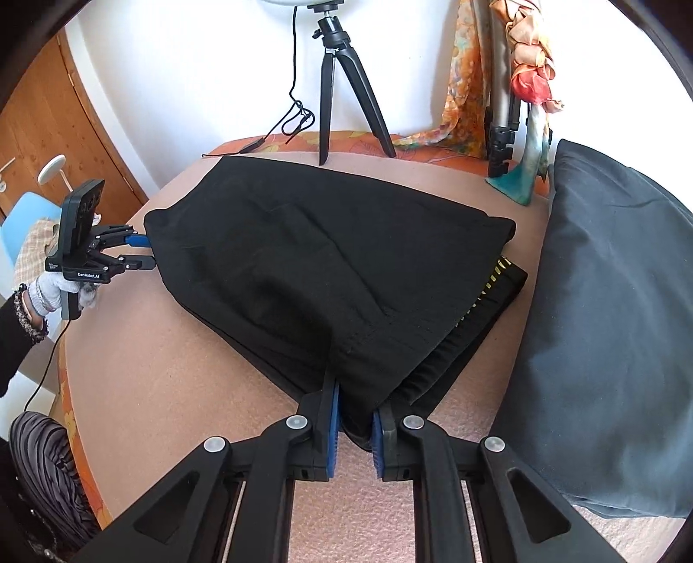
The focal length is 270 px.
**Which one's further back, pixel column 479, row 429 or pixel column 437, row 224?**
pixel column 437, row 224

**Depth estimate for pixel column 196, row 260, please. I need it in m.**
0.228 metres

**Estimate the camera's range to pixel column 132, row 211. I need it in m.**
1.186 metres

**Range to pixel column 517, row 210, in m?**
0.209 metres

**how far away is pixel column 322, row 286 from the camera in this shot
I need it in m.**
0.165 metres

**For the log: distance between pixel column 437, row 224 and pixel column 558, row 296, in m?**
0.108 metres

